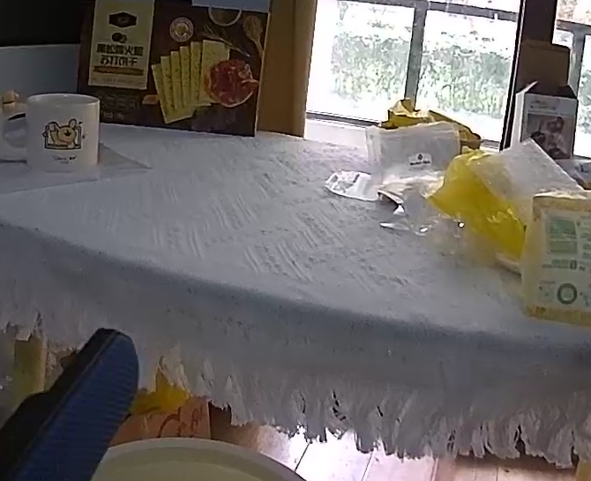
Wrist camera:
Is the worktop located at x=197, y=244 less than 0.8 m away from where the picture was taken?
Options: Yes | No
Yes
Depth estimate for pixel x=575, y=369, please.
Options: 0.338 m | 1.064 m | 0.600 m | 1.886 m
0.338 m
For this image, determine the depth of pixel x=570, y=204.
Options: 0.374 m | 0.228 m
0.374 m
